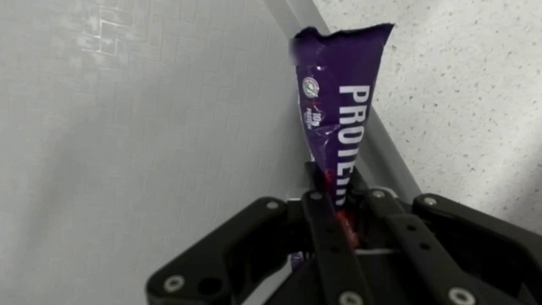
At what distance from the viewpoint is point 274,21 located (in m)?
0.178

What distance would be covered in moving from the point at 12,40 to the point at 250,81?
12.8 cm

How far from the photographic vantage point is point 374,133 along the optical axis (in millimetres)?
195

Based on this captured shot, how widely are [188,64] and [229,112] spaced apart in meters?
0.037

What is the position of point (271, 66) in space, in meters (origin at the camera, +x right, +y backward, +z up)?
(-0.001, -0.186, 0.050)

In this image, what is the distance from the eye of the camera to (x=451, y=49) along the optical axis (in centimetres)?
19.9

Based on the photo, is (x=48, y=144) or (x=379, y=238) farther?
(x=48, y=144)

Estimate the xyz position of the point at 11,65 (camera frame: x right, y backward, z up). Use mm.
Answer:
(-143, -169, 45)

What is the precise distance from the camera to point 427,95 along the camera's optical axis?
0.207 meters

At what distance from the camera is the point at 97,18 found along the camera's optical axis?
166 millimetres

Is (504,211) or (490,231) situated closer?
(490,231)

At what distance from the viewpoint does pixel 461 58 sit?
0.662 ft

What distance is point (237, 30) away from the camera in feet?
0.581

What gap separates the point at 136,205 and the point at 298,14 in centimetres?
15.6

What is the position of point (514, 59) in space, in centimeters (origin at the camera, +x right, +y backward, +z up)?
(16.0, -20.6, 6.0)

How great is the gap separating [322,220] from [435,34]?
0.518ft

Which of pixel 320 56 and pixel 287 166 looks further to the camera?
pixel 287 166

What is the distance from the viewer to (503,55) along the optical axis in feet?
0.671

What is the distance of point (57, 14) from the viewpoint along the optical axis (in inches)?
6.45

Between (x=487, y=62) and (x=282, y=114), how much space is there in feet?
0.462

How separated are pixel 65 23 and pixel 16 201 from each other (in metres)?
0.115

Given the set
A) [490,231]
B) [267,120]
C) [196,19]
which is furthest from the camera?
[267,120]

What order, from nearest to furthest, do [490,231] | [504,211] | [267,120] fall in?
[490,231], [267,120], [504,211]
